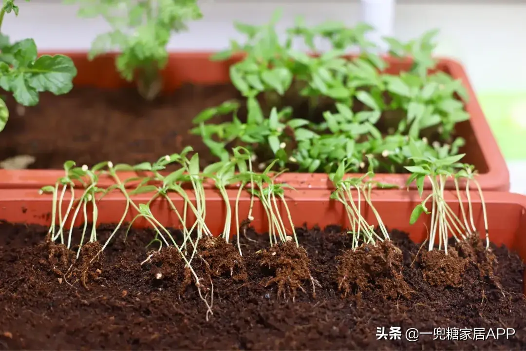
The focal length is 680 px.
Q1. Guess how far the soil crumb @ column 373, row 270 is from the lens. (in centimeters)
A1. It's 45.6 cm away.

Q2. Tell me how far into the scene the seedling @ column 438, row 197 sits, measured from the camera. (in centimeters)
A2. Maybe 48.1 cm.

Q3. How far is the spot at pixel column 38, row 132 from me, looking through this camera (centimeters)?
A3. I'd estimate 61.2 cm.

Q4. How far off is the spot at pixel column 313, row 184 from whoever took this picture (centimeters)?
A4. 50.4 cm from the camera.

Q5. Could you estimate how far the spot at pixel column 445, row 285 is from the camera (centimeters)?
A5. The spot at pixel column 445, row 285 sits about 46.4 cm away.

